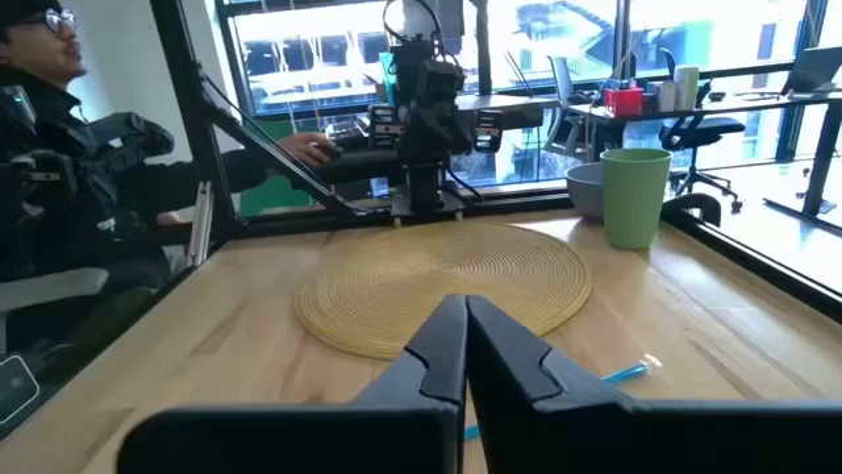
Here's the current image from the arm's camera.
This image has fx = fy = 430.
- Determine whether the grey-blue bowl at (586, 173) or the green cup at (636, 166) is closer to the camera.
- The green cup.
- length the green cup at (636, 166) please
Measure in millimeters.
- 139 millimeters.
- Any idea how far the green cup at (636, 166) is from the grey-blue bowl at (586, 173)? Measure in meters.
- 0.180 meters.
